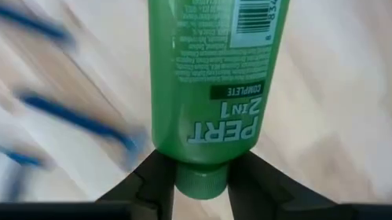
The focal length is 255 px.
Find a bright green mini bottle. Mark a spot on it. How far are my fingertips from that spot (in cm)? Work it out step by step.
Where the fingertips would meet: pixel (201, 152), depth ≈ 10.9 cm
Bright green mini bottle: pixel (207, 60), depth ≈ 6.9 cm
Ahead = object depth − fingertip depth = 6.9 − 10.9 = -4.0 cm
Right of the fingertips ≈ -0.2 cm
Down from the fingertips ≈ -3.2 cm
Straight-line distance = √(ahead² + right² + down²) = √((-4.0)² + (-0.2)² + (-3.2)²) = 5.1 cm
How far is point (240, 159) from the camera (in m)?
0.085
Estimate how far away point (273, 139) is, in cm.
23.8
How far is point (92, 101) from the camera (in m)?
0.234
